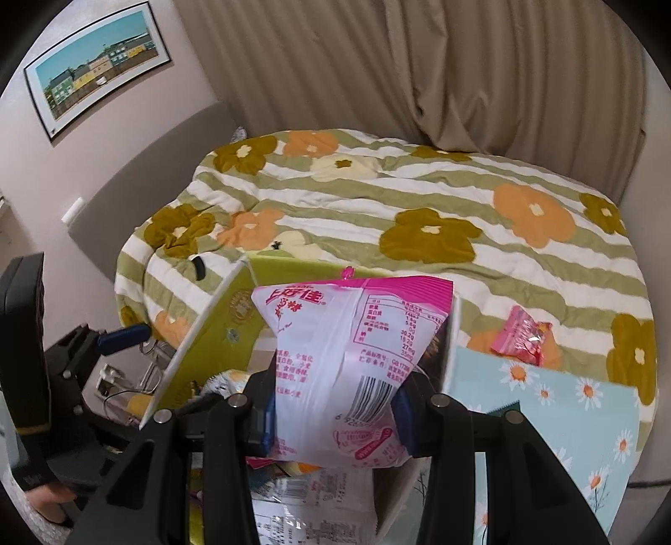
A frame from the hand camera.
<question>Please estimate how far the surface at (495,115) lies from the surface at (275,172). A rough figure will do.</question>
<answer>0.95 meters</answer>
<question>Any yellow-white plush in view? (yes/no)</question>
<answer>no</answer>
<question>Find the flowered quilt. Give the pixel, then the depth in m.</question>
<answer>(420,201), 0.73 meters</answer>
